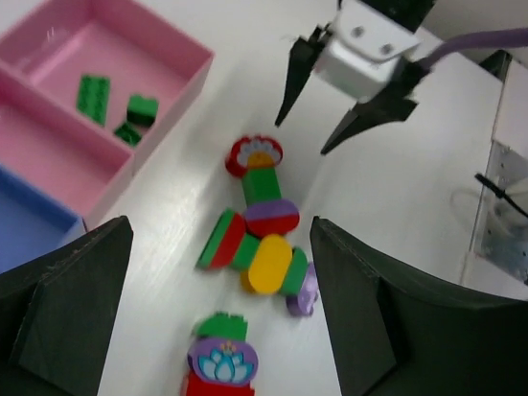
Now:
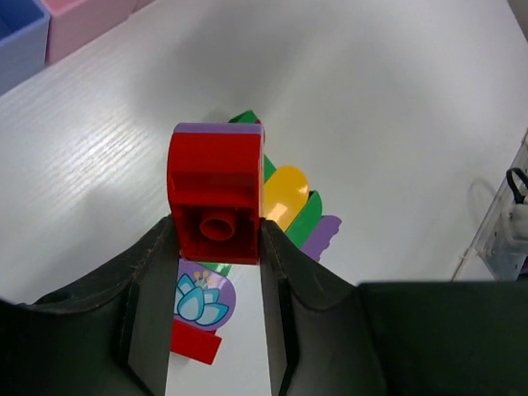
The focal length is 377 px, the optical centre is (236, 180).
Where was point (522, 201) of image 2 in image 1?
[504, 195]
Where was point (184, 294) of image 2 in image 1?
[217, 363]
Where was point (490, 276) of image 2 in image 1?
[500, 270]
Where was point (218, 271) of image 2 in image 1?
[238, 339]
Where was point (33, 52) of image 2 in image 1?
[78, 236]
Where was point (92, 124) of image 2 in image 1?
hidden
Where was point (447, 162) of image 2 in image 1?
[418, 186]
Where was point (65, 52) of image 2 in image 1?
[97, 222]
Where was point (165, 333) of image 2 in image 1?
on the gripper
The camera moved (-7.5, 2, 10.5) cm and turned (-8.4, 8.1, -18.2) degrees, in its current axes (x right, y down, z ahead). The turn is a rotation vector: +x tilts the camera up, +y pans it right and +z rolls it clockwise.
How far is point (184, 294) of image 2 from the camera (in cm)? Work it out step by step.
In image 1: (217, 363)
Lens distortion: small
Corrected for the turn = (217, 363) rotated by (8.4, -8.1, 18.2) degrees = (120, 281)
Shift in x = 120 − 184 = -64 px
Pixels from centre = 120 − 236 = -116 px
Depth = (focal length × move right − pixels from centre × move ahead) / shift = (377 × (-7.5) − (-116) × 10.5) / (-64) = (-2827.5 − (-1218)) / (-64) = -1609.5 / (-64) = 25.1 cm
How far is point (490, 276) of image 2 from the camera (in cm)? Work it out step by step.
In image 1: (500, 270)
Lens distortion: small
Corrected for the turn = (500, 270) rotated by (8.4, -8.1, 18.2) degrees = (393, 270)
Shift in x = 393 − 490 = -97 px
Pixels from centre = 393 − 236 = 157 px
Depth = (focal length × move right − pixels from centre × move ahead) / shift = (377 × (-7.5) − 157 × 10.5) / (-97) = (-2827.5 − 1648.5) / (-97) = -4476 / (-97) = 46.1 cm
